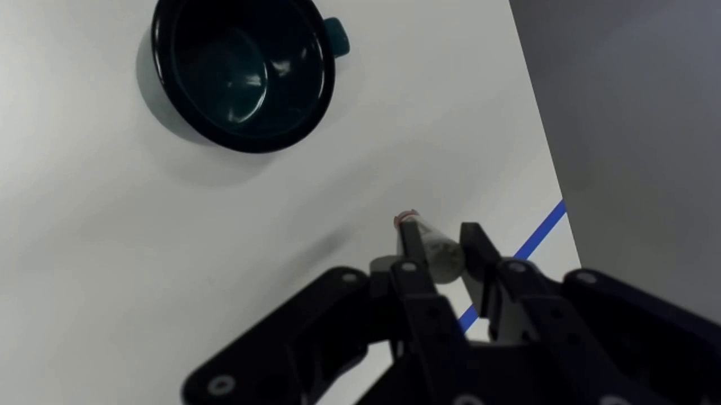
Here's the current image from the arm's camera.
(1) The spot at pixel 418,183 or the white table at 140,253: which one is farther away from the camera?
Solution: spot at pixel 418,183
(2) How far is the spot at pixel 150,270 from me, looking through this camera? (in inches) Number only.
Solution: 11.2
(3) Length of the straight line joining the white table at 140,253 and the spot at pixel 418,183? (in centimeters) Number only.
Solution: 25.8
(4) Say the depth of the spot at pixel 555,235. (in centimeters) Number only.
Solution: 59.5
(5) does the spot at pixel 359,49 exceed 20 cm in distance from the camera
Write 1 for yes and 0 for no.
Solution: 1
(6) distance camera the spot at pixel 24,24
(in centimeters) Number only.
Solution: 23.5
